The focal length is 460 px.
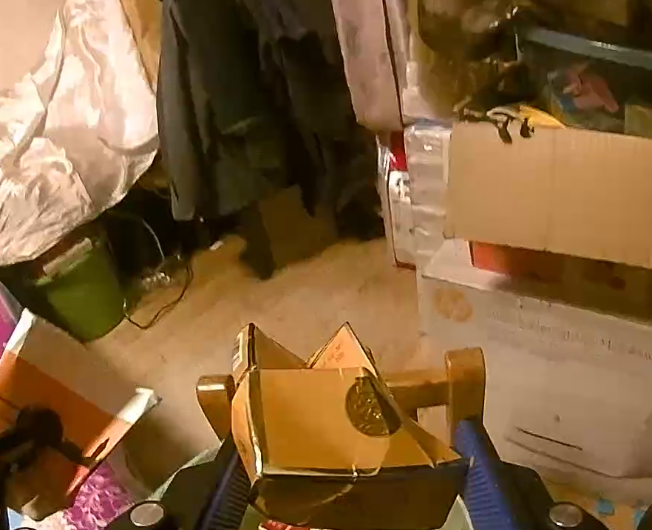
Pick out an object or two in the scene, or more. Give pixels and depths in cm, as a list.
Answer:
- small green bin (85,287): 135.7 cm
- gold box (329,428): 10.2 cm

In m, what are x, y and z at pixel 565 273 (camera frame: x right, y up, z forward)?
(0.318, -0.006, 0.547)

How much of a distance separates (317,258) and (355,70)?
2.291 ft

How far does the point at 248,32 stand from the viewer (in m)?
1.032

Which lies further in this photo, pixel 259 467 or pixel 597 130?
pixel 597 130

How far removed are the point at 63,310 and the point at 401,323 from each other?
1.097m

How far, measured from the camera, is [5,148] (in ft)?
4.015

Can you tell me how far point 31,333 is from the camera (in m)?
0.169

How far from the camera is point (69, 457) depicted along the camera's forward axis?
0.174 metres

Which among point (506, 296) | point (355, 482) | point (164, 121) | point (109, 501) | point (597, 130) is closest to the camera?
point (355, 482)

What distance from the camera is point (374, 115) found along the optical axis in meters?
1.147

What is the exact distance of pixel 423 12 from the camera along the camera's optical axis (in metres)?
0.463

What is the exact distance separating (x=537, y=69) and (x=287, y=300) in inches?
43.24

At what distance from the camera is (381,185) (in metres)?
1.336

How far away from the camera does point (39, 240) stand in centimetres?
120.6

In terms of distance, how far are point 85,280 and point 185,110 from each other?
0.659 m

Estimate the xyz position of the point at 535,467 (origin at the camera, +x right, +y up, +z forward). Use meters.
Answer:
(0.394, -0.376, 0.730)

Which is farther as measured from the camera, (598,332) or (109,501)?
(598,332)
